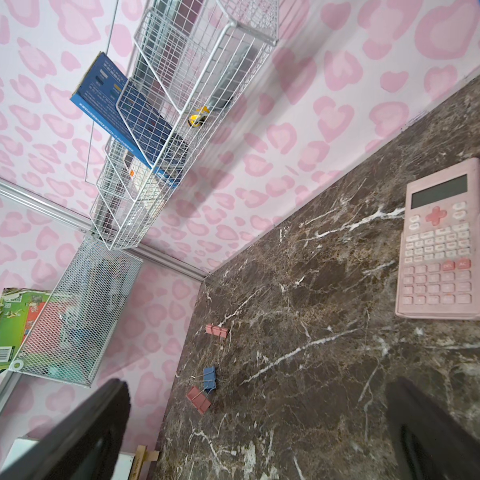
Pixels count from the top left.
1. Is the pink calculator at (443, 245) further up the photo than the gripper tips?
yes
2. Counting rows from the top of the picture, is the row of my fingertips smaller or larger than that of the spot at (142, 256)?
larger
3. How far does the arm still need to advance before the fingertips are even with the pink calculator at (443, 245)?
183 millimetres
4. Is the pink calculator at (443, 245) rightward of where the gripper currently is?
yes
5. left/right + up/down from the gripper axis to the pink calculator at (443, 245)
194 millimetres right, 39 millimetres down
